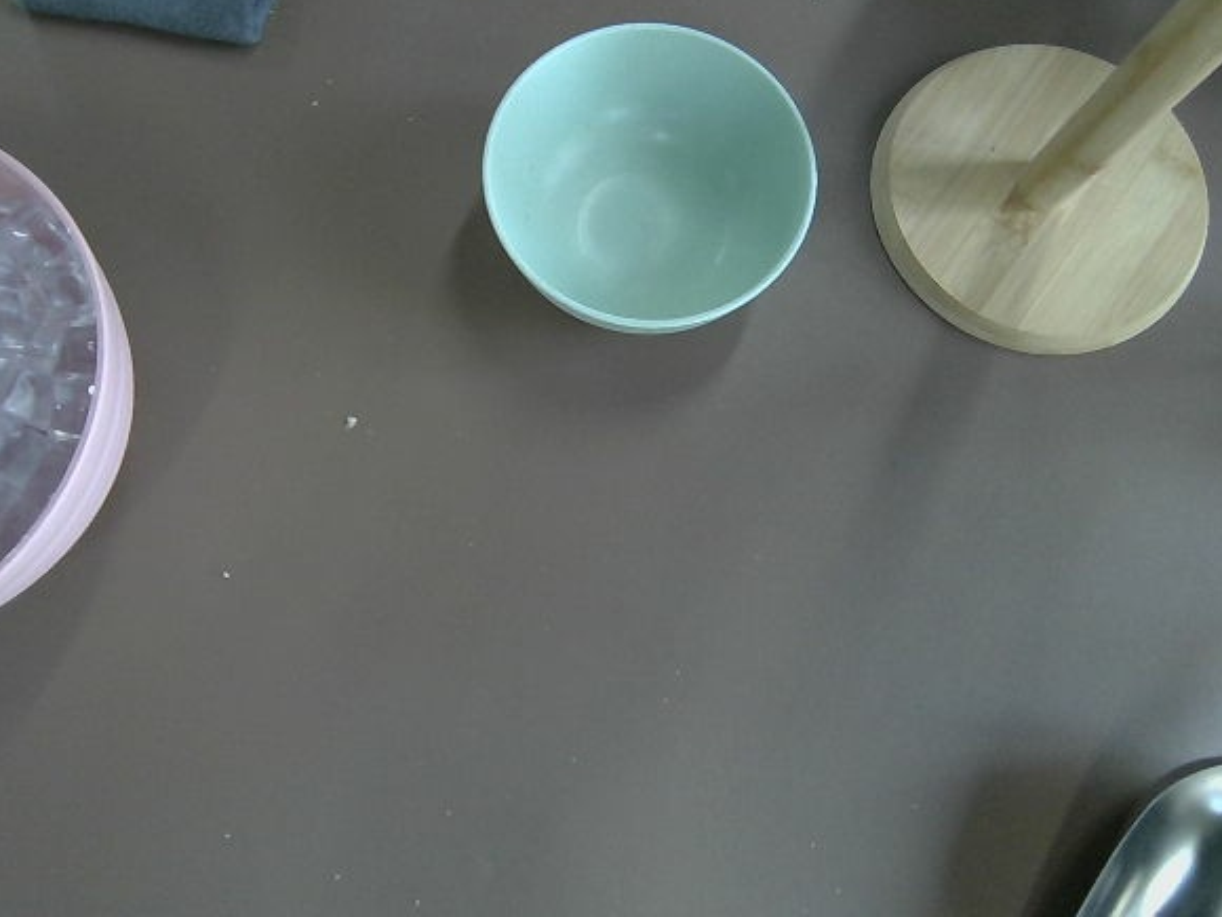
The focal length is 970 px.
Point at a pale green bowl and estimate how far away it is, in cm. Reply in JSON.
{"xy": [652, 173], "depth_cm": 44.1}
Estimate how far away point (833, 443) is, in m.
0.422
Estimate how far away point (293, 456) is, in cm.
42.1
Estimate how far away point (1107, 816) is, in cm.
38.5
